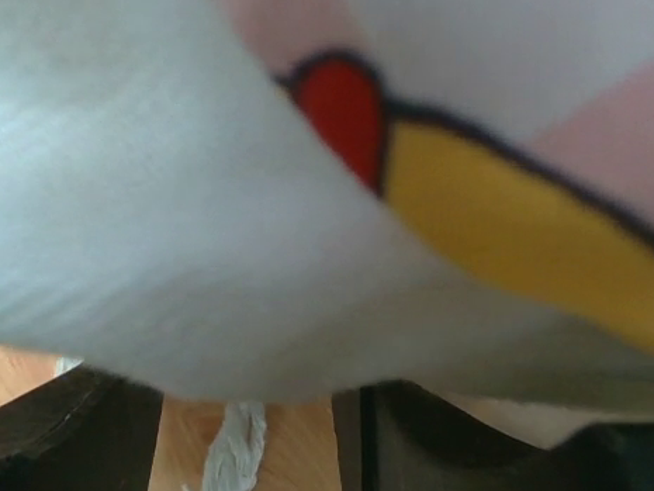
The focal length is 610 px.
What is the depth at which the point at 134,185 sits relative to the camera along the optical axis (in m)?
0.094

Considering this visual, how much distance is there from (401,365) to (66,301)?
5.6 centimetres

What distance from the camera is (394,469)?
0.232 feet

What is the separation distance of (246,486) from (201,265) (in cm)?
8.2

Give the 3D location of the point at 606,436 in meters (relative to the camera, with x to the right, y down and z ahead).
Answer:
(0.016, 0.011, 0.036)

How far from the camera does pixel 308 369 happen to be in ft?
0.340

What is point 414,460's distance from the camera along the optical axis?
0.065 meters

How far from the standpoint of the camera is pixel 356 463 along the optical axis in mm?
100

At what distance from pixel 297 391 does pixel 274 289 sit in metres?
0.022

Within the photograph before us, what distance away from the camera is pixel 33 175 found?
89mm

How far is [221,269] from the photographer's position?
0.311 ft

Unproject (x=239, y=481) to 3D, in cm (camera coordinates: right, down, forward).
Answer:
(-2.3, 6.1, 15.1)

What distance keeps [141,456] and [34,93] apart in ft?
0.236

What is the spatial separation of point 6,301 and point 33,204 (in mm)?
15

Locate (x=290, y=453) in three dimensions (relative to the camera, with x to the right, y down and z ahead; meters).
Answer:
(-0.010, 0.053, 0.152)

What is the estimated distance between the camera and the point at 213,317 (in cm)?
9.5

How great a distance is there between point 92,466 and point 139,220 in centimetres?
3.8

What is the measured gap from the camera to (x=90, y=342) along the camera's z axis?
9.1cm
